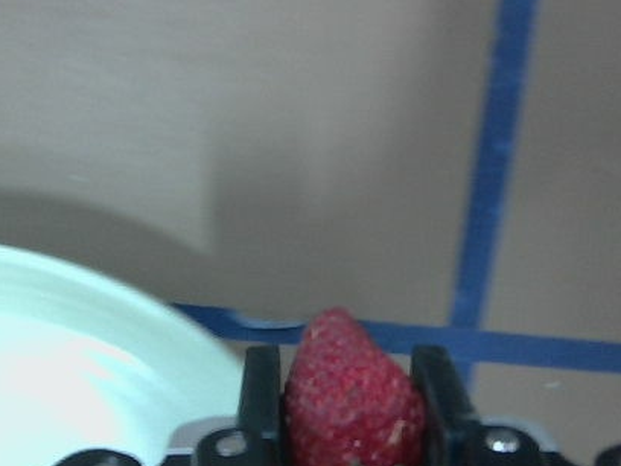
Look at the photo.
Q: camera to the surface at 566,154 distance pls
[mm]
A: The depth is 185 millimeters.
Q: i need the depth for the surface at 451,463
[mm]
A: 119 millimeters, roughly.
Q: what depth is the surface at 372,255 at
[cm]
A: I'd estimate 19.2 centimeters.
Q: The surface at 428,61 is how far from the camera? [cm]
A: Around 17.6 centimeters.
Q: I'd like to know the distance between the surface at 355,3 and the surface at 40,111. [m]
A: Best guess: 0.082 meters.
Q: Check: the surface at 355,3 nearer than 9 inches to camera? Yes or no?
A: Yes
